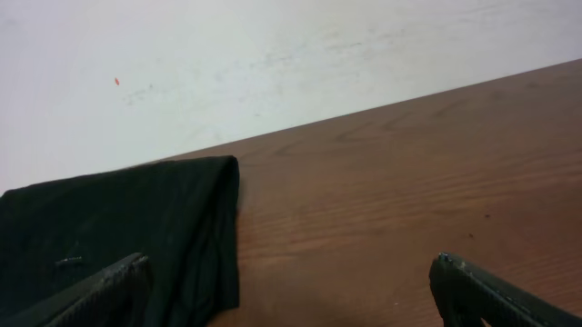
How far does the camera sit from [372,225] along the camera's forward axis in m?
0.337

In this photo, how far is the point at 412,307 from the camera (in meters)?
0.248

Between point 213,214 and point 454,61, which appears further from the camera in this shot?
point 454,61

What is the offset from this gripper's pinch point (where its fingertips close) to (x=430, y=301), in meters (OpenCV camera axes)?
(0.117, 0.083, 0.154)

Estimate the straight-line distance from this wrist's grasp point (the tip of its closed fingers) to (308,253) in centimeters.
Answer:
23.1

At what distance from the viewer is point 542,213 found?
1.019 feet

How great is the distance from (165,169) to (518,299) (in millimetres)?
372

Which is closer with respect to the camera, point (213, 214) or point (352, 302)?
point (352, 302)

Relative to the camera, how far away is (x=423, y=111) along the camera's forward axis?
576 millimetres

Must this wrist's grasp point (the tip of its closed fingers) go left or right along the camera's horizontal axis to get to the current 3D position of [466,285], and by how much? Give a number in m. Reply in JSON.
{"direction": "right", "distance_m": 0.046}

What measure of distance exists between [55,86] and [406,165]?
0.586 metres

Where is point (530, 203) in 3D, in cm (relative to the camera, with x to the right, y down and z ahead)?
(26.4, 4.3, 32.6)

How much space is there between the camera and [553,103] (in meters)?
0.520

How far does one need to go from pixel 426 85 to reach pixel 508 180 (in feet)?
1.028

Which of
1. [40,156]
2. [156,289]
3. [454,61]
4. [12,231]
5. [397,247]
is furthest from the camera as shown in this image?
[454,61]

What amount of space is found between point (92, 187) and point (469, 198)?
46.2cm

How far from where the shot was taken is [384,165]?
43.8cm

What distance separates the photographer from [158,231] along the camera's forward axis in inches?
11.51

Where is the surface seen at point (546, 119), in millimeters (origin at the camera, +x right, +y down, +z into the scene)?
(413, -73, 477)

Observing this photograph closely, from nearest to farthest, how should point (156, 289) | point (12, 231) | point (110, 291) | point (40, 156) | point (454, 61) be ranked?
point (110, 291) → point (156, 289) → point (12, 231) → point (40, 156) → point (454, 61)

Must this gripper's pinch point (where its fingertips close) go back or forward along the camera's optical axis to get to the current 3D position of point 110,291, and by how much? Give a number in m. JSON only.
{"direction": "back", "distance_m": 0.022}

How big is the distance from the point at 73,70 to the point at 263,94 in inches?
12.62

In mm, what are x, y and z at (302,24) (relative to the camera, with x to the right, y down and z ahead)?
(14, -249, 523)

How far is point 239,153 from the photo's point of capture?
547 millimetres

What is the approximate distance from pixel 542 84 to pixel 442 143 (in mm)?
334

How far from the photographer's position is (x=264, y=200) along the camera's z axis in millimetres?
412

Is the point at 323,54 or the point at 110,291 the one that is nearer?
the point at 110,291
